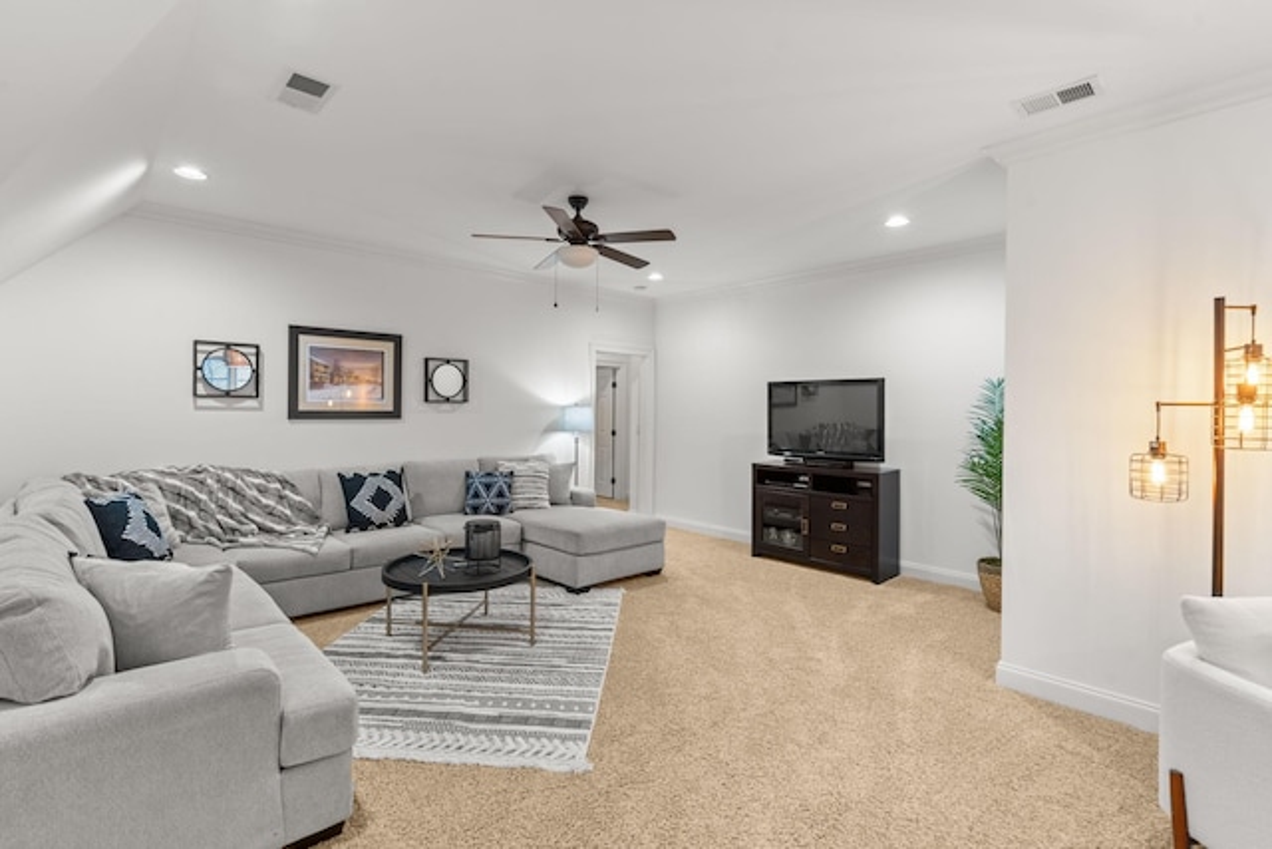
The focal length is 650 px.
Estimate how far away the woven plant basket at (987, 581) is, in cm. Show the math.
Opposite edges: (990, 556), (990, 611)
Actual span ≈ 35.6 cm
Apparent span = 611 - 556 = 55 px
Depth = focal length · actual span / apparent span = 650 · 35.6 / 55 = 420.7 cm
